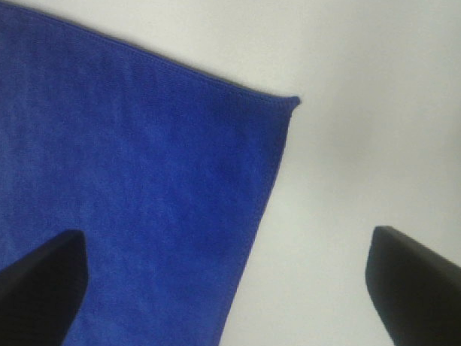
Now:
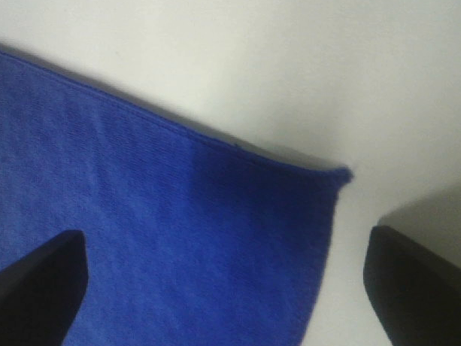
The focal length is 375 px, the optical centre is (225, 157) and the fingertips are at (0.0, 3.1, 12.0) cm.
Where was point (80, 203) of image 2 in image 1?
[102, 135]
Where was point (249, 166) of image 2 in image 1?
[238, 97]
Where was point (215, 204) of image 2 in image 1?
[212, 126]
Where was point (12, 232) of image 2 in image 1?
[32, 166]
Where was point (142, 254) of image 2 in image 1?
[151, 169]
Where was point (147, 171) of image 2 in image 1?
[164, 106]
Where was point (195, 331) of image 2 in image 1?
[188, 222]
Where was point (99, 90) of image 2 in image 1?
[133, 47]
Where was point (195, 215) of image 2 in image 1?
[196, 135]
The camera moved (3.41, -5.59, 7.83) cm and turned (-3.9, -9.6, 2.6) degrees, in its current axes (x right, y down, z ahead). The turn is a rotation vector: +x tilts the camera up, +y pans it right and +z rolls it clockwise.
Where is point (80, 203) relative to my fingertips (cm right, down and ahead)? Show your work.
Match in image 1: (102, 135)
Lens distortion: small
Corrected for the turn = (102, 135) rotated by (3.9, 9.6, -2.6) degrees = (167, 115)
Parallax in y = 115 - 203 = -88 px
Pixels from centre = 115 - 157 = -42 px
Depth = (focal length * move down - pixels from centre * move ahead) / parallax = (375 * (-5.59) - (-42) * 7.83) / (-88) = (-2096.25 - (-328.86)) / (-88) = -1767.39 / (-88) = 20.1 cm
Right of the camera = (x - centre x) * depth / focal length = (80 - 225) * 20.1 / 375 = -7.8 cm
Down from the camera = (y - centre y) * depth / focal length = (203 - 157) * 20.1 / 375 = 2.5 cm
Offset = (right, down, depth) - fingertips = (-7.8, 2.5, 20.1) - (0.0, 3.1, 12.0) = (-7.8, -0.6, 8.1) cm
Would the fingertips close on that exact spot? no
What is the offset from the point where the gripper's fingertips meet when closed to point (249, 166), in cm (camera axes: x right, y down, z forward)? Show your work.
Match in image 1: (238, 97)
Lens distortion: small
Corrected for the turn = (238, 97) rotated by (3.9, 9.6, -2.6) degrees = (299, 67)
Parallax in y = 67 - 166 = -99 px
Pixels from centre = 67 - 157 = -90 px
Depth = (focal length * move down - pixels from centre * move ahead) / parallax = (375 * (-5.59) - (-90) * 7.83) / (-99) = (-2096.25 - (-704.7)) / (-99) = -1391.55 / (-99) = 14.1 cm
Right of the camera = (x - centre x) * depth / focal length = (249 - 225) * 14.1 / 375 = 0.9 cm
Down from the camera = (y - centre y) * depth / focal length = (166 - 157) * 14.1 / 375 = 0.3 cm
Offset = (right, down, depth) - fingertips = (0.9, 0.3, 14.1) - (0.0, 3.1, 12.0) = (0.9, -2.8, 2.1) cm
Would the fingertips close on that exact spot? no
